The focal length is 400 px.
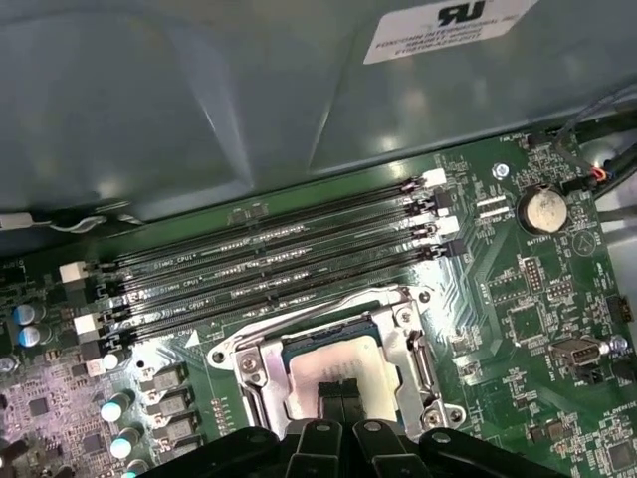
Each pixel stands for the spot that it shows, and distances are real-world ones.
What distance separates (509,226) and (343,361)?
10.0 cm

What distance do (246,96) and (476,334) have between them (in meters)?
0.153

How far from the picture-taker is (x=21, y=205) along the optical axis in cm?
11.5

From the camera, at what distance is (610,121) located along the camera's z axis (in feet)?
0.685

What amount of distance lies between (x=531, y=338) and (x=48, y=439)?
0.215 meters

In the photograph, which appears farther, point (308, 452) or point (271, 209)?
point (271, 209)

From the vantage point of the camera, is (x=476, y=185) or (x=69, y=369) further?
(x=476, y=185)

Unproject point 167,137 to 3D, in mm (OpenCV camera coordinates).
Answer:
(-35, -25, 92)

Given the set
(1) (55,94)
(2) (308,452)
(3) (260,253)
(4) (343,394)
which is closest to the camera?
(1) (55,94)

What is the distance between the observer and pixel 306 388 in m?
0.165

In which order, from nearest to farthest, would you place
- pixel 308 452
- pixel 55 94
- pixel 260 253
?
1. pixel 55 94
2. pixel 308 452
3. pixel 260 253

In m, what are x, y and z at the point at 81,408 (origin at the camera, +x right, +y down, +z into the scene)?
(-0.097, 0.069, 0.162)

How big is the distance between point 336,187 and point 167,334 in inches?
3.77

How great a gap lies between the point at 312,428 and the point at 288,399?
58 mm

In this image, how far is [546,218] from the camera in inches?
7.10

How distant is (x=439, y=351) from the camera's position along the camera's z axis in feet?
0.586

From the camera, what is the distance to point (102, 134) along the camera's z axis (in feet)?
0.268

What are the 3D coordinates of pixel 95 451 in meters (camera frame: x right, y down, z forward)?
(-0.092, 0.086, 0.161)

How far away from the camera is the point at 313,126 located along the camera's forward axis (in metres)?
0.106

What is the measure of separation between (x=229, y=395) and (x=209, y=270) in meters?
0.054

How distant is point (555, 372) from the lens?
18.4 centimetres

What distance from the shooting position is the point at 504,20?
7.2 centimetres
